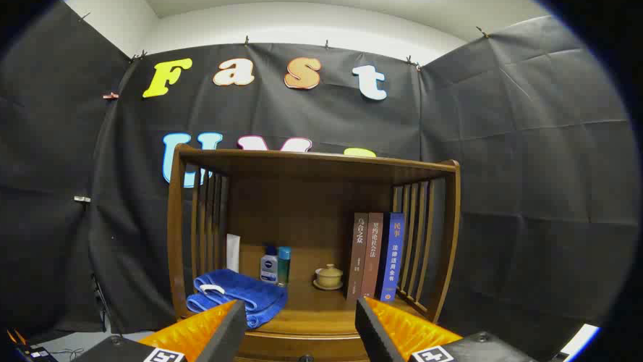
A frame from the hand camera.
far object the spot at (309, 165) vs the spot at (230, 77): The spot at (230, 77).
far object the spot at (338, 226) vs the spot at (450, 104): The spot at (450, 104).
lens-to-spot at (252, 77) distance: 122.3 cm.
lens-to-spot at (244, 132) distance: 114.6 cm.
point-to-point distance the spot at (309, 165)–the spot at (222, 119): 87.4 cm.
